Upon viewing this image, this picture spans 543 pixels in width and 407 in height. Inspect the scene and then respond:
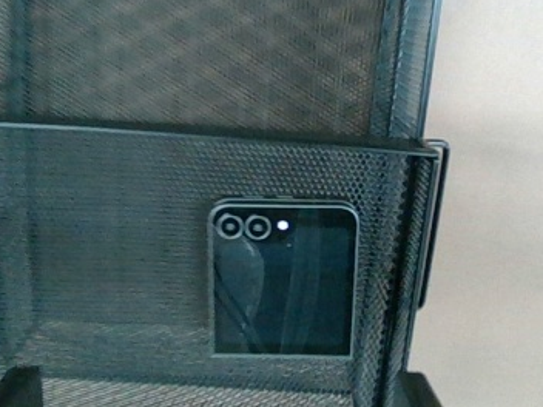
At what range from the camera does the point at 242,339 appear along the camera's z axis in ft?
1.009

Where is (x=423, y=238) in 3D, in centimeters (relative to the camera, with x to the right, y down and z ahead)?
(7.4, 1.7, 29.6)

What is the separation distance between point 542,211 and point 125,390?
12.47 inches

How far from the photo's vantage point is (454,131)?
16.38 inches

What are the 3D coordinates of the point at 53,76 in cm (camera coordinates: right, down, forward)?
(-14.8, -8.6, 39.7)

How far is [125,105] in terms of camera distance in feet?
1.328

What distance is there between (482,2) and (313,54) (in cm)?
11.6

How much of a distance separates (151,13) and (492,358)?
364 mm

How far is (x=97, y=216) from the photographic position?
16.85 inches

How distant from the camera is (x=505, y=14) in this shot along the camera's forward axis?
15.40 inches

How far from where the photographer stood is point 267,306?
301 millimetres

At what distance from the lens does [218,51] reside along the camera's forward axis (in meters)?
0.394

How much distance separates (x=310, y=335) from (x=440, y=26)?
224 mm

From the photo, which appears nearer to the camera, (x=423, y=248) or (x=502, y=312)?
(x=423, y=248)

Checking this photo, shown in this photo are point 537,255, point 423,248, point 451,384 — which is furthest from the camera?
point 451,384

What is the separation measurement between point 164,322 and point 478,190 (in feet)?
0.826

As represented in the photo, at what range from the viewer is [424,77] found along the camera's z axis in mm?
284

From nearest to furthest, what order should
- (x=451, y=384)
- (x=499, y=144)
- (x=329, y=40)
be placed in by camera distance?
(x=329, y=40)
(x=499, y=144)
(x=451, y=384)

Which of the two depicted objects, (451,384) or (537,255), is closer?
(537,255)

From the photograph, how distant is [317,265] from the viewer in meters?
0.294

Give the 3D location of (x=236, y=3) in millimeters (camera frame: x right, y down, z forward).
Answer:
(-23, -131, 385)

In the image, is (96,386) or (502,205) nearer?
(96,386)

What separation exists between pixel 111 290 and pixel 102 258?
27mm
